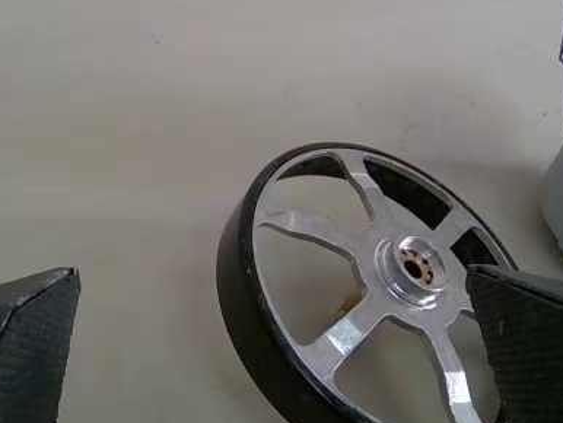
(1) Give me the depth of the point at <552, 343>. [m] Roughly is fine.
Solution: around 0.08m
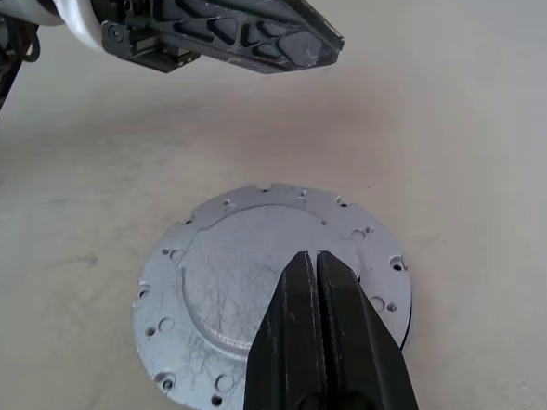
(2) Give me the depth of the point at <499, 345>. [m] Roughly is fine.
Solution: around 0.12m
